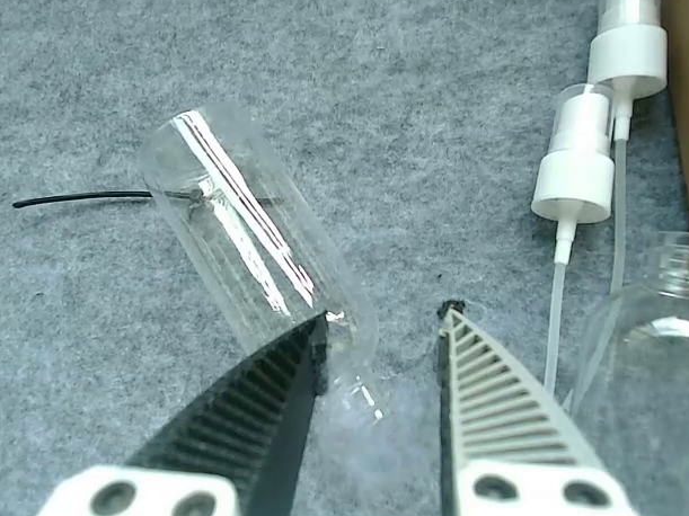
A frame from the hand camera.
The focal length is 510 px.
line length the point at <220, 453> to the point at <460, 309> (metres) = 0.104
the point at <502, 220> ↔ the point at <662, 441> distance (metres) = 0.083
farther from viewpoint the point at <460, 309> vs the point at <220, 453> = point at <460, 309>
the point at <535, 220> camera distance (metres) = 0.172
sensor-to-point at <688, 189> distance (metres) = 0.161
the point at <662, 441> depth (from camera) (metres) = 0.154
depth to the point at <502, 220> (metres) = 0.174
